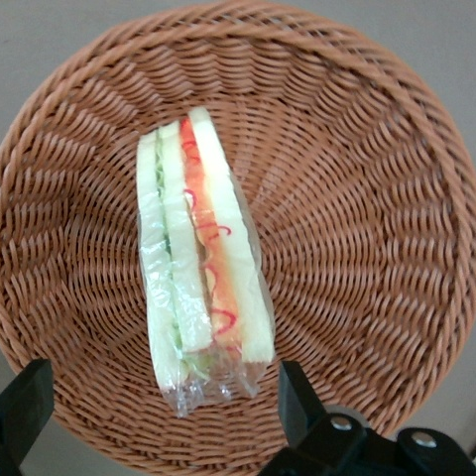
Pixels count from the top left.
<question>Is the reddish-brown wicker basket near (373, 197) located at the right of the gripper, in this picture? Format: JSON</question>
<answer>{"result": true}</answer>
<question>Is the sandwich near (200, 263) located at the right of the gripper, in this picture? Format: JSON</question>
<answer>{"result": true}</answer>
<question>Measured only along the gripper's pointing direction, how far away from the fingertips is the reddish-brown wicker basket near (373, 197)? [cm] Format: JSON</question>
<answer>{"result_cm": 10.0}</answer>
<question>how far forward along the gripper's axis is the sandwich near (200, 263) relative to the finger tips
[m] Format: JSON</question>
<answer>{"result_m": 0.014}</answer>
